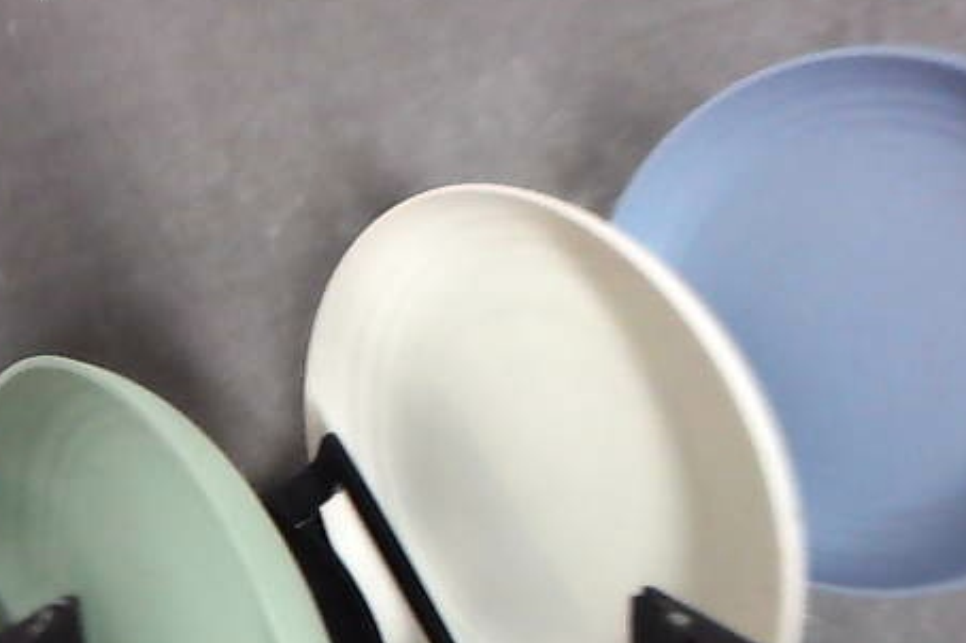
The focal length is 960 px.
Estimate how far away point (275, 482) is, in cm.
42.2
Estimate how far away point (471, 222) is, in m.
0.31
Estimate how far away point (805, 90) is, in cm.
36.0
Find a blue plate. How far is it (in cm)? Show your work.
Position in the image: (837, 199)
Edge pixels: (819, 54), (819, 582)
Size in pixels = 582 − 54 = 528 px
True size ≈ 19.9 cm
Depth = focal length × true size / size in pixels = 960 × 19.9 / 528 = 36.2 cm
